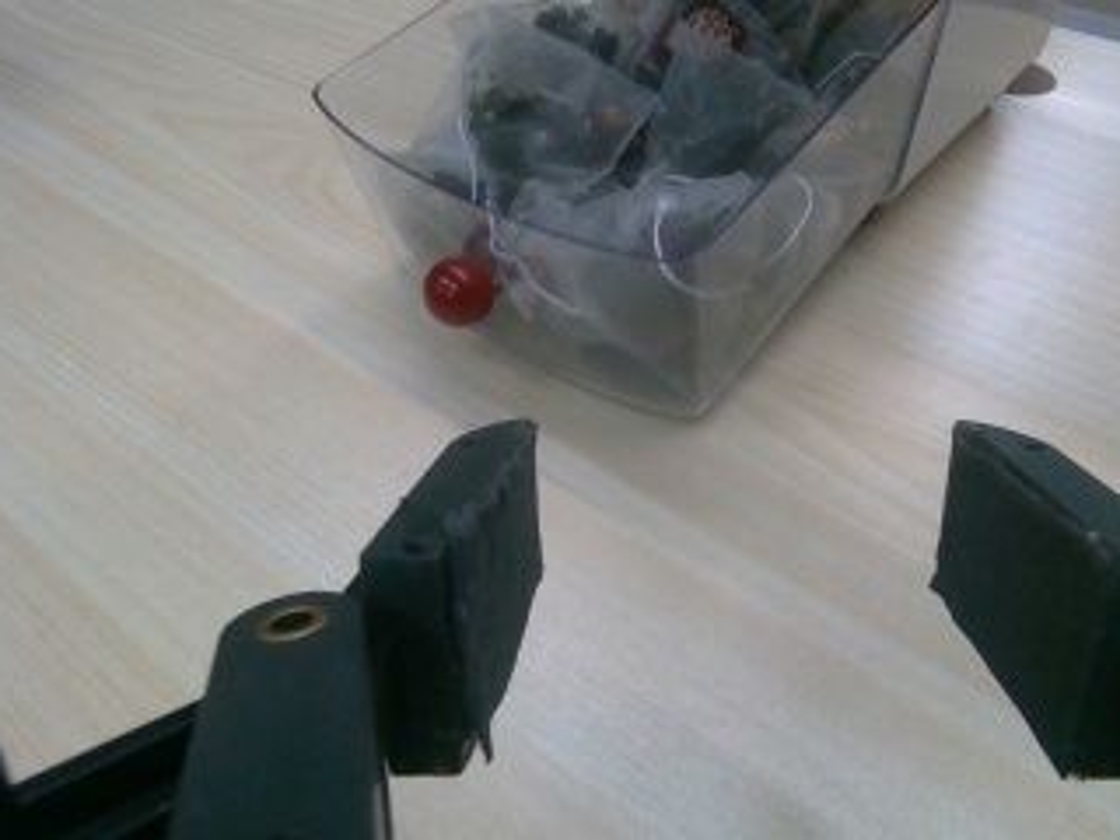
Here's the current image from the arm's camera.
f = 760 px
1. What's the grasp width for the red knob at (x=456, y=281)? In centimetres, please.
I'd put it at 1.7 cm.
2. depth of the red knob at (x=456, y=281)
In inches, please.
About 7.2 in.
